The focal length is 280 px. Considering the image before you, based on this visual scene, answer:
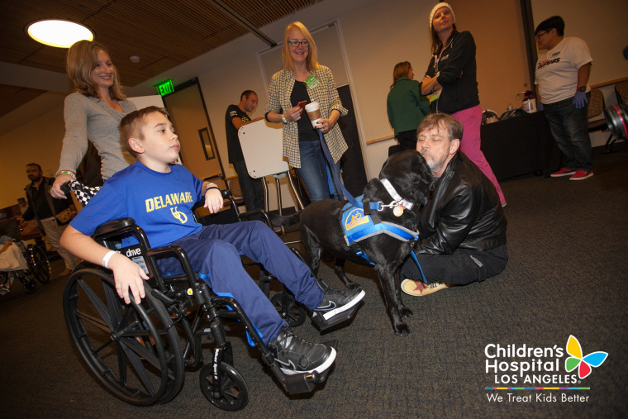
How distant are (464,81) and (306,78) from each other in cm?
160

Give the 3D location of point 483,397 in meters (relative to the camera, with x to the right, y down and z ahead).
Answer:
(0.66, 0.73, 1.10)

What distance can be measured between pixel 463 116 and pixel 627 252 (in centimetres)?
170

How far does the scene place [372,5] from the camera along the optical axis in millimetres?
5852

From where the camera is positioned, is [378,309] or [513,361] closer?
[513,361]

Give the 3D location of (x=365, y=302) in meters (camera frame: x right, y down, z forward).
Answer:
(0.37, 0.68, 2.06)

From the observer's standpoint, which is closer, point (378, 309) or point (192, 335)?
point (192, 335)

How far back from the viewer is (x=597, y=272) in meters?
1.68

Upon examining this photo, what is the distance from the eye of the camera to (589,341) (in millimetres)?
1214

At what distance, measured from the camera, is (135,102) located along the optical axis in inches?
99.7

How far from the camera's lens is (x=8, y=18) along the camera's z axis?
4.06 meters

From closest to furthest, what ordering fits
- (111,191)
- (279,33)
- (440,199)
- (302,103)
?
1. (111,191)
2. (440,199)
3. (302,103)
4. (279,33)

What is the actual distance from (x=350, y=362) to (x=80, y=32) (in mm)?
5118

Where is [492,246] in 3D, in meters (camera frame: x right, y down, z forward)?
(1.19, 0.25, 1.91)

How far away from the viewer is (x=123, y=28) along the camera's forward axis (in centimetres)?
489

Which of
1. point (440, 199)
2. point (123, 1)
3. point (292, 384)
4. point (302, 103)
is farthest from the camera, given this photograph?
point (123, 1)

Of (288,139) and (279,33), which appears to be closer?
(288,139)

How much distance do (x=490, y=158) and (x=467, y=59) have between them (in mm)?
2276

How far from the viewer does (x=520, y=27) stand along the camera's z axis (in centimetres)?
519

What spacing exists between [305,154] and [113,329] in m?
1.86

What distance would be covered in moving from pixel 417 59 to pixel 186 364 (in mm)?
6515

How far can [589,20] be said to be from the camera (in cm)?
471

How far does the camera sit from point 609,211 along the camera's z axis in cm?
245
